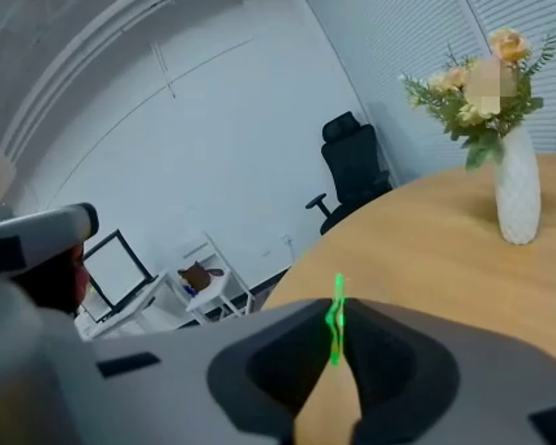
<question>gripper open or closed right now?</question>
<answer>Closed or nearly closed</answer>
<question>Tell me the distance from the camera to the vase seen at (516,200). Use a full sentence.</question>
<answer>In this image, the depth of the vase seen at (516,200) is roughly 14.4 centimeters.</answer>
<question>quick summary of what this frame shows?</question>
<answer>A tilted wrist-camera view of a room, with a dark gripper over a round wooden table, a white vase of flowers on the right, and a black office chair and white furniture in the background.</answer>
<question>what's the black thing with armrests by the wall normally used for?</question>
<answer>Sitting on</answer>
